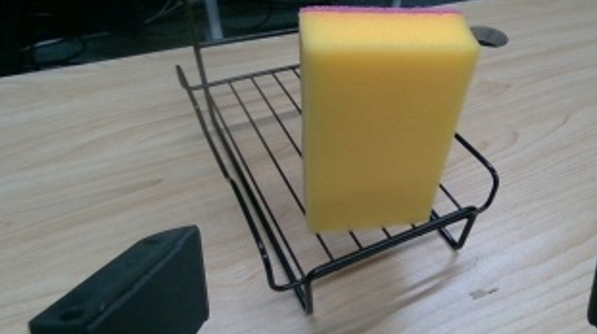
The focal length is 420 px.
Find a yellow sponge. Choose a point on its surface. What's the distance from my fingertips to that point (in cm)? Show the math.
Where the fingertips would meet: at (390, 246), depth ≈ 11.4 cm
Yellow sponge: at (386, 58), depth ≈ 15.8 cm
Forward = object depth - fingertip depth = 15.8 - 11.4 = 4.4 cm
Right of the fingertips ≈ 0.2 cm
Down from the fingertips ≈ -6.8 cm
Distance = √(forward² + right² + down²) = √(4.4² + 0.2² + (-6.8)²) = 8.1 cm
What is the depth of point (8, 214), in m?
0.266
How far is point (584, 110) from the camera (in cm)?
39.2
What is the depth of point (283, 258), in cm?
25.6
